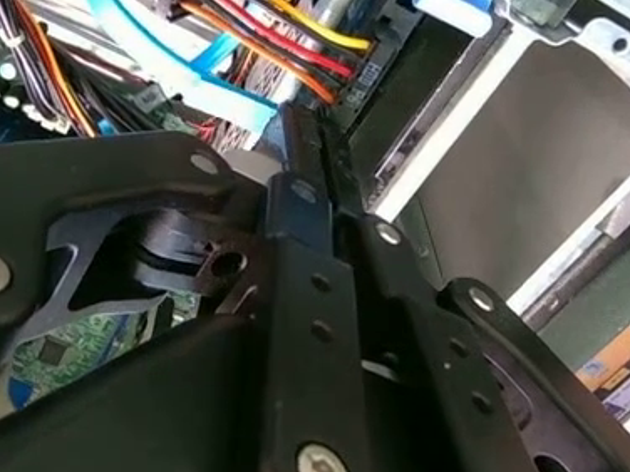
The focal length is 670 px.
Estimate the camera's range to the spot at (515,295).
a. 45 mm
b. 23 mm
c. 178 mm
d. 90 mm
c. 178 mm
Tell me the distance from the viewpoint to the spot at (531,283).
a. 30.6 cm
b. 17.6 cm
b. 17.6 cm
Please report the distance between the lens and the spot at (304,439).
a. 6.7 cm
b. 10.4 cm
a. 6.7 cm
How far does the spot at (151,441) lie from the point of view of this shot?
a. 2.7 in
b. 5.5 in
a. 2.7 in
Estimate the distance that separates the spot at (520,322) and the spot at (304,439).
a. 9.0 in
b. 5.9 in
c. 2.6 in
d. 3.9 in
c. 2.6 in
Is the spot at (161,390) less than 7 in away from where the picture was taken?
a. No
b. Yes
b. Yes
